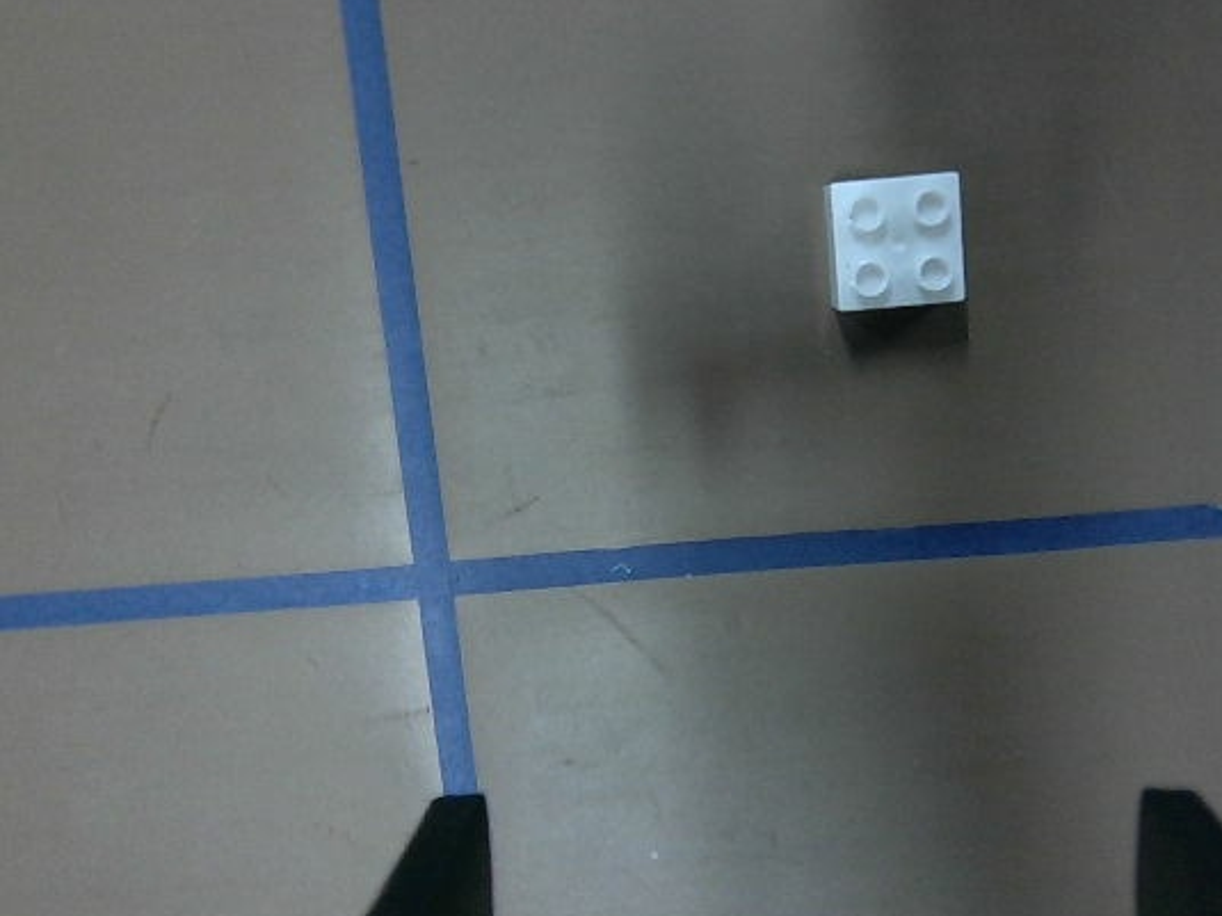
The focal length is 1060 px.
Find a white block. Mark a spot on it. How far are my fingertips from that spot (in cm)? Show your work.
Where the fingertips would meet: pixel (818, 803), depth ≈ 16.0 cm
White block: pixel (896, 238), depth ≈ 26.3 cm
Forward = object depth - fingertip depth = 26.3 - 16.0 = 10.3 cm
Right of the fingertips ≈ 2.7 cm
Down from the fingertips ≈ -10.3 cm
Distance = sqrt(forward^2 + right^2 + down^2) = sqrt(10.3^2 + 2.7^2 + (-10.3)^2) = 14.8 cm
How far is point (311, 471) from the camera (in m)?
0.295
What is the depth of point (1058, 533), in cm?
29.8
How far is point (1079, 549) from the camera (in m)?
0.299
